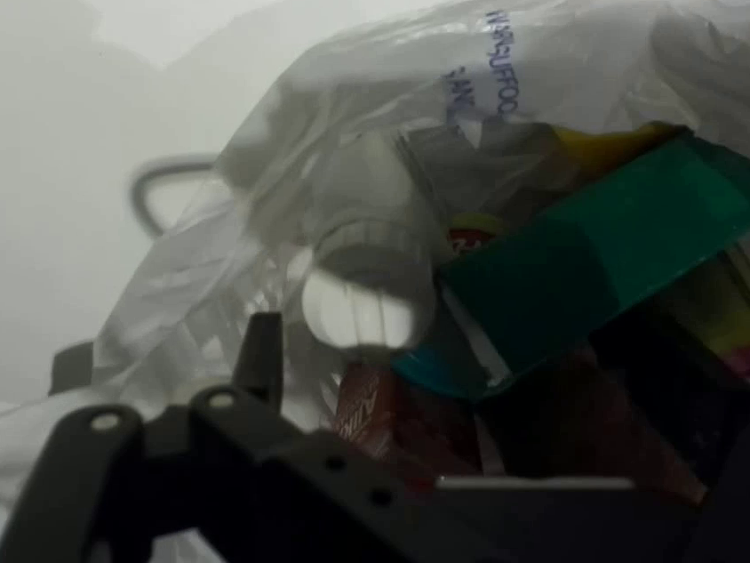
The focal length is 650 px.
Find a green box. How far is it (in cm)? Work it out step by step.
Pixel: (618, 252)
Opposite edges: (589, 185), (651, 295)
Apparent span = √((651 - 589)² + (295 - 185)²) = 126 px
Actual span ≈ 3.5 cm
Distance = focal length · actual span / apparent span = 650 · 3.5 / 126 = 18.1 cm
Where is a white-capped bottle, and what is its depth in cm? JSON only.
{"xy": [370, 305], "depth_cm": 15.5}
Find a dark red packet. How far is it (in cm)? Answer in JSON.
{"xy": [403, 425], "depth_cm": 22.5}
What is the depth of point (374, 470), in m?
0.089
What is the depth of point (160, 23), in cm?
24.6
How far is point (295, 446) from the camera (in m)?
0.094
